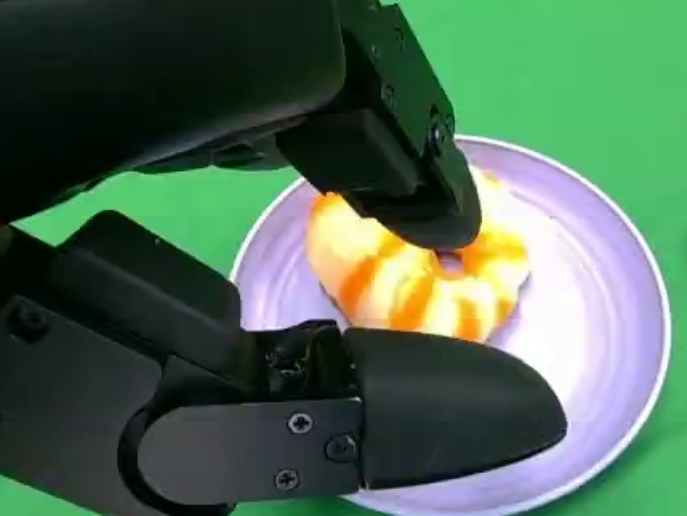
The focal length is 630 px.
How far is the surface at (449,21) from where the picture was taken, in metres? 0.435 m
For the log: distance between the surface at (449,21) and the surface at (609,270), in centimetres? 22.2 cm
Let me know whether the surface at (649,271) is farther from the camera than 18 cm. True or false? true
